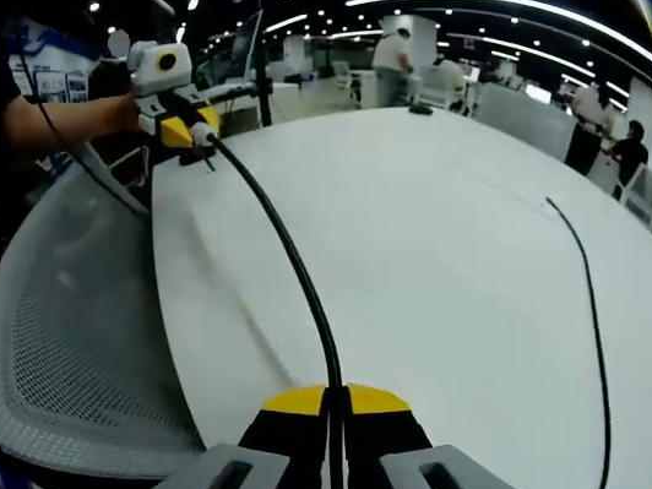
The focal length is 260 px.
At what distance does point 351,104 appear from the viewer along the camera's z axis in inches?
175.43

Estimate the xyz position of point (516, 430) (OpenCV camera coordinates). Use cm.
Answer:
(14.8, 14.0, 11.9)

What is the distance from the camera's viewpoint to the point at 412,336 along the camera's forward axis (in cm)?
19.8

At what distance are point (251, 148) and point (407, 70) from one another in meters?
3.60

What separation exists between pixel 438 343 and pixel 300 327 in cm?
11.7

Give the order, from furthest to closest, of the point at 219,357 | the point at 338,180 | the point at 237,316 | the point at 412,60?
the point at 412,60 > the point at 338,180 > the point at 237,316 > the point at 219,357

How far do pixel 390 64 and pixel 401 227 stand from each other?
3837mm

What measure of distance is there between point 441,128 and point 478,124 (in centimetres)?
29.5

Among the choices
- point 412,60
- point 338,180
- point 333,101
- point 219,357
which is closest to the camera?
point 219,357

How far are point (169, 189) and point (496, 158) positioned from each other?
2.479 feet

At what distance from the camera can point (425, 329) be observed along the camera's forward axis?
0.20 m

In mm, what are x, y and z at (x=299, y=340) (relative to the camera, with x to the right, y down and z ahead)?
(-21, 78, 200)

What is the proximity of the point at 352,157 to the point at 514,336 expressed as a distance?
0.42 metres

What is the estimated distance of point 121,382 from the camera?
144mm

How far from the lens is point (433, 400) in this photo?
0.15 m

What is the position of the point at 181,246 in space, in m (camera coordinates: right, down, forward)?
(-0.185, 0.001, 0.298)

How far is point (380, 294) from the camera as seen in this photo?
23.3cm

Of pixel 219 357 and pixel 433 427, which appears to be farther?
pixel 219 357

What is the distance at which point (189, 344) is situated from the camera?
194mm

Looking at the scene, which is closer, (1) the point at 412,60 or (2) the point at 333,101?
(1) the point at 412,60

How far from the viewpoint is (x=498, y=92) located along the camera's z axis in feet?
2.75

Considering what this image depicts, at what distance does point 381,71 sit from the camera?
10.784ft

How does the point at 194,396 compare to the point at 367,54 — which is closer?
the point at 194,396
